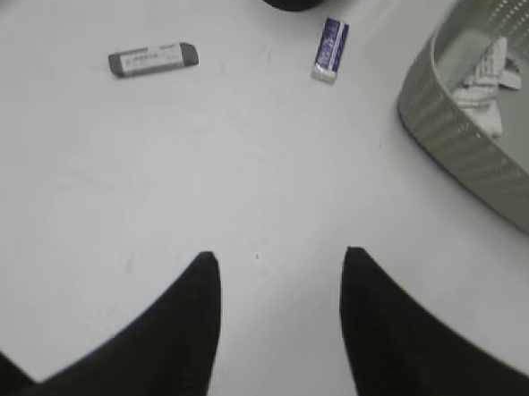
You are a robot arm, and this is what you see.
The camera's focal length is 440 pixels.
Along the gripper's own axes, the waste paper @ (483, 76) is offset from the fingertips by 16.2 centimeters right, 1.3 centimeters up and 25.0 centimeters forward.
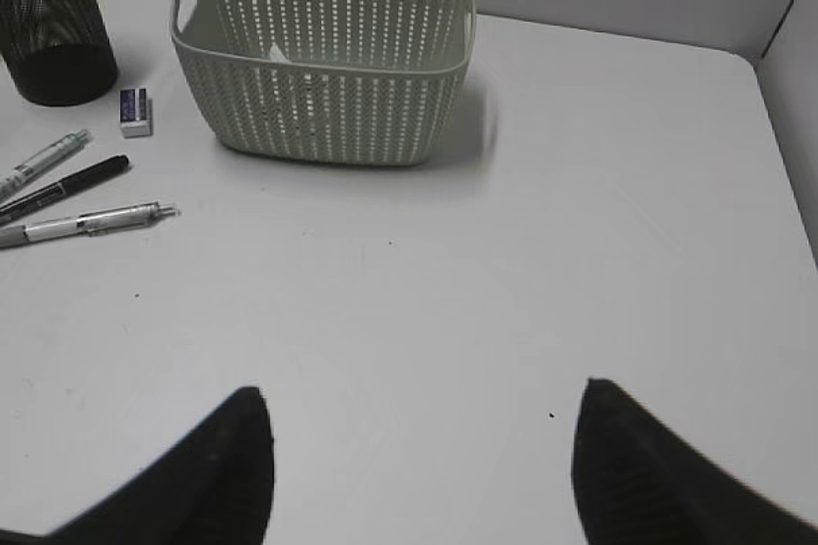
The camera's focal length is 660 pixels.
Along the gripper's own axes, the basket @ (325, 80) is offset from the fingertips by 6.0 centimeters left, 2.5 centimeters up and 35.6 centimeters forward.
